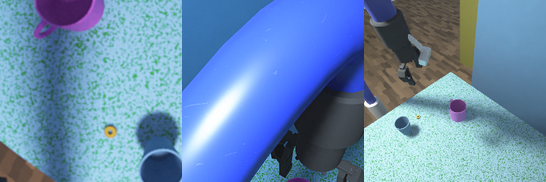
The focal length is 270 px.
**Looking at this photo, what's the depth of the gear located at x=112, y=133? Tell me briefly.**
The gear located at x=112, y=133 sits about 47.8 cm away.

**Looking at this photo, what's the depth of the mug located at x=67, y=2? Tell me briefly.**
The mug located at x=67, y=2 sits about 46.0 cm away.

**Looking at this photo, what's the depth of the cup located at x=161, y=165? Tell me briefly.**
The cup located at x=161, y=165 sits about 46.1 cm away.

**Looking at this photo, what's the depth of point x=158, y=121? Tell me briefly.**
Point x=158, y=121 sits about 46.8 cm away.

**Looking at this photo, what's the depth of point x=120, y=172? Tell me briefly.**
Point x=120, y=172 sits about 49.7 cm away.

